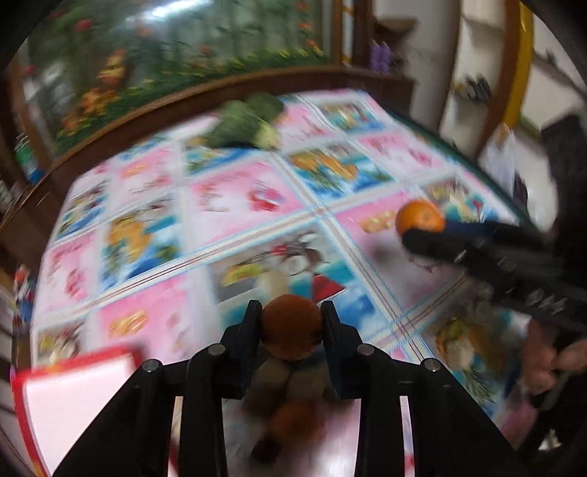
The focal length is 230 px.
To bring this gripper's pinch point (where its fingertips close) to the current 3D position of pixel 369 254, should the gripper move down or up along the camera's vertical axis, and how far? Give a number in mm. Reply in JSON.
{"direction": "up", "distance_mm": 28}

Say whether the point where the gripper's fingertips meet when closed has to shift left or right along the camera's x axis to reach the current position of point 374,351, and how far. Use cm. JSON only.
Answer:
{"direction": "right", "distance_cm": 3.1}

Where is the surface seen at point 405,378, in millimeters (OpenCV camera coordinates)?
(40, 45, 62)

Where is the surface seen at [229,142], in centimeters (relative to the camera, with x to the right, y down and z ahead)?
(-10.3, -17.7, 34.0)

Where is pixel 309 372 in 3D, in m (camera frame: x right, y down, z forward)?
(0.013, 0.088, 0.143)

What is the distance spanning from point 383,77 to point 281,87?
637mm

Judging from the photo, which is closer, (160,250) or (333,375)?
(333,375)

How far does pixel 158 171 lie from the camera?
0.334 m

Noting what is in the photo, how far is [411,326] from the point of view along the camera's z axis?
0.563 feet

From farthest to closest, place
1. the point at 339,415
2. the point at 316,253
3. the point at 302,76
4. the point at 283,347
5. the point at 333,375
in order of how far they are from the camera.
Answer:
the point at 302,76
the point at 316,253
the point at 339,415
the point at 283,347
the point at 333,375

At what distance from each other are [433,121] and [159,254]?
1672 mm

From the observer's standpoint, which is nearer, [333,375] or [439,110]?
[333,375]

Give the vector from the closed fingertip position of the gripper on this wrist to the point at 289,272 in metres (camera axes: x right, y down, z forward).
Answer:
(-0.001, -0.012, 0.079)

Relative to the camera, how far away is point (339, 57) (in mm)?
976

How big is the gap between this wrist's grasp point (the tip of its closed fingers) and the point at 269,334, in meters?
0.029

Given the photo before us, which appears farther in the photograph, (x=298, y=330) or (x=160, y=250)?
(x=160, y=250)

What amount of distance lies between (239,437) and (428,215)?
8.14 inches

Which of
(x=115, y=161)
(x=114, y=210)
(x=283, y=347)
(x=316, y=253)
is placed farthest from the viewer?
(x=115, y=161)

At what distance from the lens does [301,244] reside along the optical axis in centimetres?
23.0

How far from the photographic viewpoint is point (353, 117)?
43.6 cm

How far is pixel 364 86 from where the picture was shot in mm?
1078

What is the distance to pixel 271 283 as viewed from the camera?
20.4 cm

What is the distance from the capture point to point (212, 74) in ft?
2.824

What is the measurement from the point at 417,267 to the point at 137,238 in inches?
13.10

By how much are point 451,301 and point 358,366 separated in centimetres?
17.7

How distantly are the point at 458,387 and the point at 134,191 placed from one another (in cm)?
43.6

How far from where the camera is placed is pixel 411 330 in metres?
0.170
